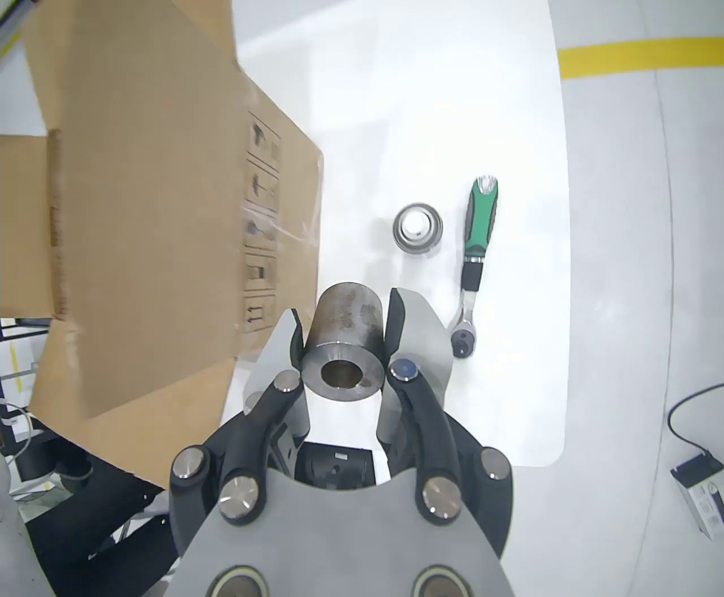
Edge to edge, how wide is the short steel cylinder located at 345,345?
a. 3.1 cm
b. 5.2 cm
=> a. 3.1 cm
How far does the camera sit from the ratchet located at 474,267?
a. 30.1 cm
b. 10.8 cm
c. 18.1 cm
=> a. 30.1 cm
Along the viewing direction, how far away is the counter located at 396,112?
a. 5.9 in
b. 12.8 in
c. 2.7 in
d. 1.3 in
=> b. 12.8 in
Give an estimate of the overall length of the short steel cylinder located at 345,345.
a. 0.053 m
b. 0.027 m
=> a. 0.053 m
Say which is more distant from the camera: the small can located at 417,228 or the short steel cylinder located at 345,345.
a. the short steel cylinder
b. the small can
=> b. the small can
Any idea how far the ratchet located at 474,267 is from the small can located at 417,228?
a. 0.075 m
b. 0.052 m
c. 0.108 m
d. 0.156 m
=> c. 0.108 m
